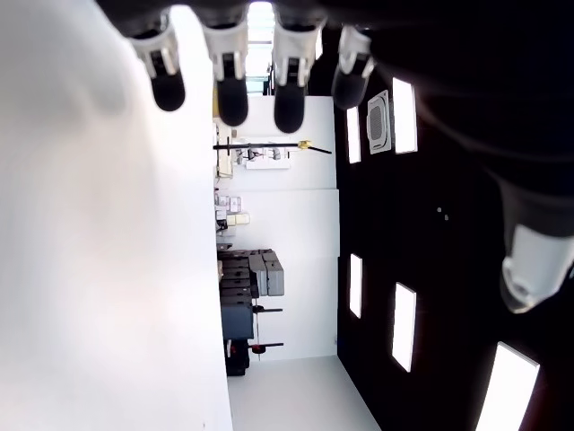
> Figure out the depth difference between the point at x=327, y=399 and the closer point at x=416, y=354
Give it in feet. Number only.
3.7
> the point at x=224, y=255 vs the point at x=95, y=329, which is further away
point at x=224, y=255
> how far apart the point at x=95, y=329 and the point at x=224, y=255
Give it in feet. Number only.
17.6
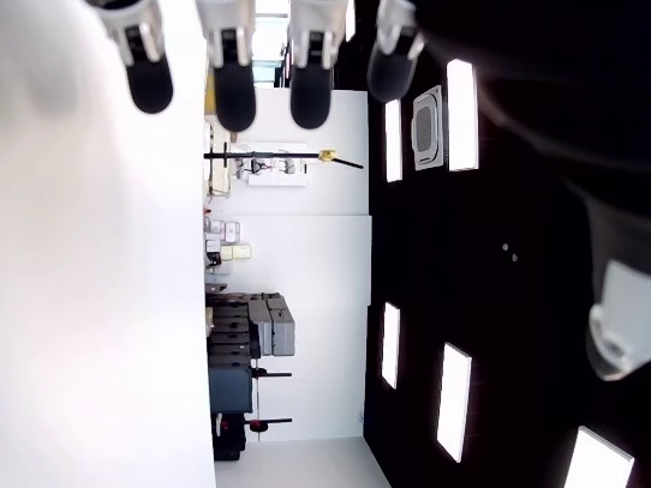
> how far apart the point at x=256, y=143 and the point at x=365, y=296
Give it in feet. Number only.
6.9
